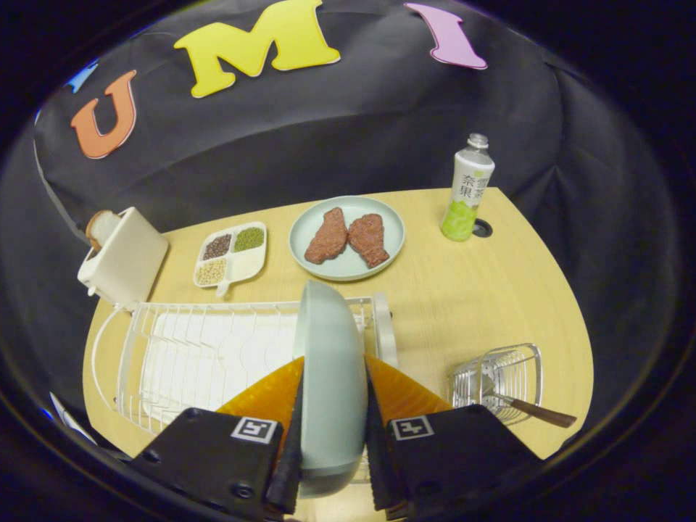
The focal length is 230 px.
Seen from the camera, the green drink bottle at x=467, y=191 lies at a depth of 30.8 cm.
The 3D distance between the spot at pixel x=189, y=218 and the green drink bottle at x=467, y=191 comes to 73.9 cm.
The camera is separated from the wooden table at x=465, y=291 by 33.5 cm.
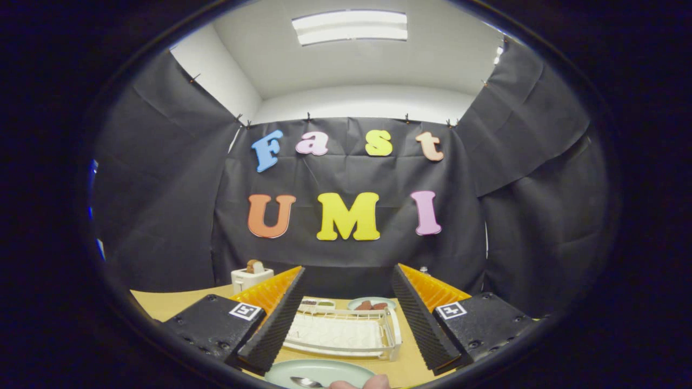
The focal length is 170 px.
Seen from the camera, the white toaster at x=250, y=276 lies at a depth of 49.9 cm.
The 3D distance between the white toaster at x=250, y=276 and the small tray at x=319, y=304 comes to 34.4 cm.
The camera is separated from the small tray at x=319, y=304 by 63.7 cm.
